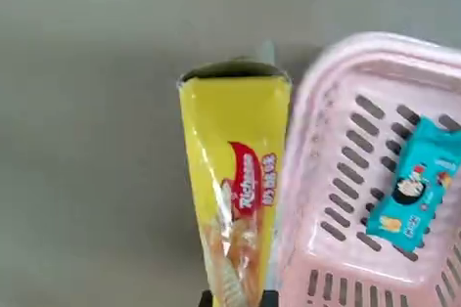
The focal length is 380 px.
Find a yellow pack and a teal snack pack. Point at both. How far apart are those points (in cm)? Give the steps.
Yellow pack: at (233, 101), depth ≈ 11.5 cm
Teal snack pack: at (433, 154), depth ≈ 35.0 cm
Offset across the image ≈ 16.6 cm
Depth offset = 35.0 − 11.5 = 23.5 cm
Straight-line distance = √(offset across the image² + depth offset²) = √(16.6² + 23.5²) = 28.8 cm
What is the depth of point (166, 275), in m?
0.50
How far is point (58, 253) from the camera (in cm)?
53.2
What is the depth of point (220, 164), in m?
0.11
